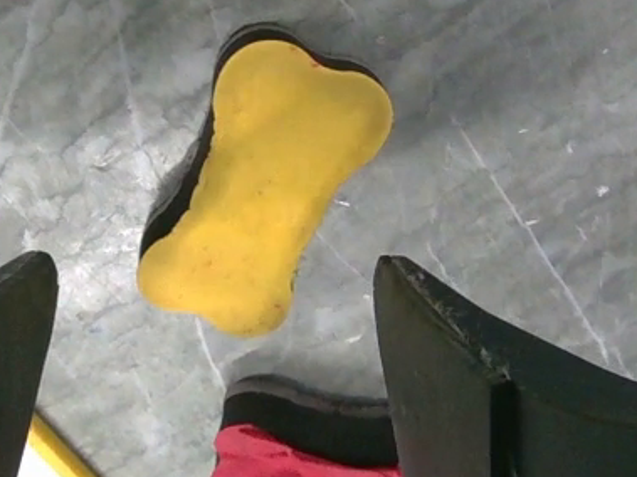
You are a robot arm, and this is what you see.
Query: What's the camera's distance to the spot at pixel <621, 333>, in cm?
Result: 21 centimeters
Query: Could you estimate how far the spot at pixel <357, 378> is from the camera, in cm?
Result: 21 centimeters
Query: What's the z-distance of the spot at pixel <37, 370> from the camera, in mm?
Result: 139 millimeters
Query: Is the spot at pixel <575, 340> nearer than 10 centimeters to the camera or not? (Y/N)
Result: N
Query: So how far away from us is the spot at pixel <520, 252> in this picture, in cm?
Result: 19 centimeters
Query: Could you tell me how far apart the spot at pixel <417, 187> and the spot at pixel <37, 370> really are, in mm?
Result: 97 millimeters
